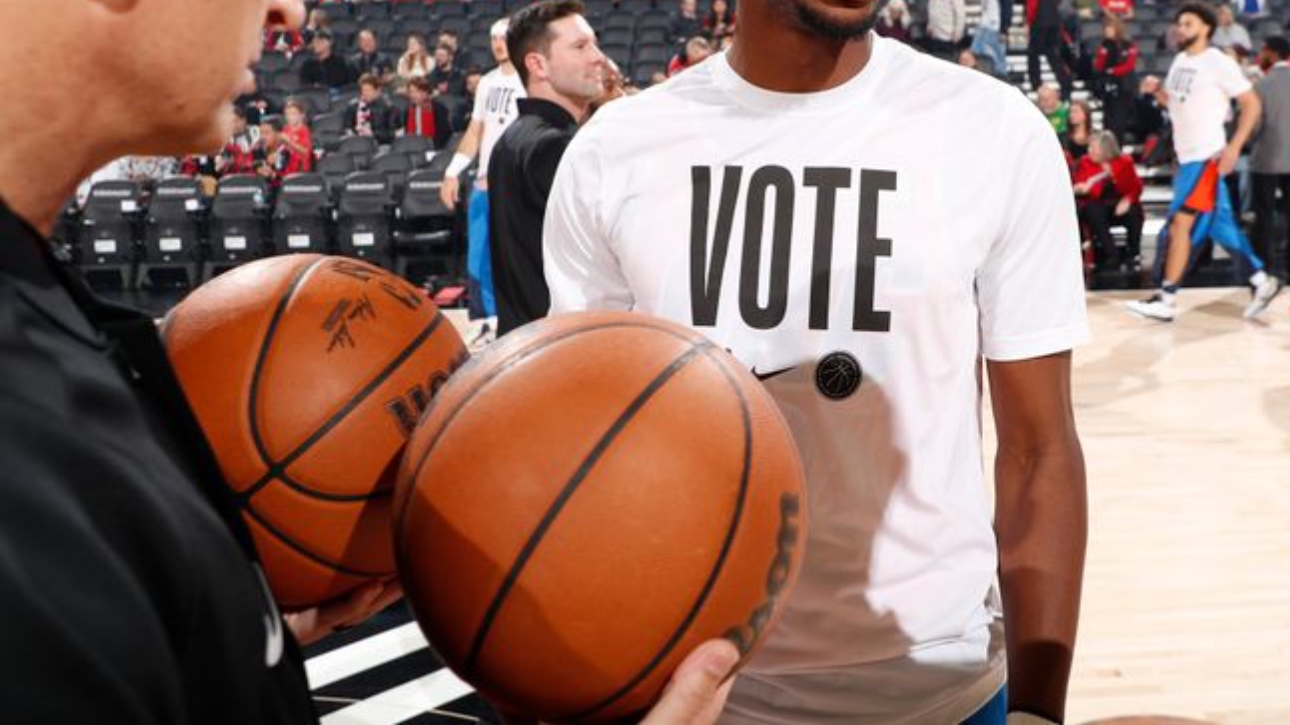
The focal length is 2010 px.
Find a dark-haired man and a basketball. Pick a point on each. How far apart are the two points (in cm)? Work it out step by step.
Dark-haired man: at (855, 280), depth ≈ 162.0 cm
Basketball: at (596, 512), depth ≈ 131.8 cm
Gap in the image plane ≈ 22.6 cm
Depth gap = 162.0 − 131.8 = 30.2 cm
Distance = √(gap in the image plane² + depth gap²) = √(22.6² + 30.2²) = 37.7 cm
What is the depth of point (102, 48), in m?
1.12
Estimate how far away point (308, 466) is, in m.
1.46
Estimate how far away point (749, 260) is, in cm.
164.0
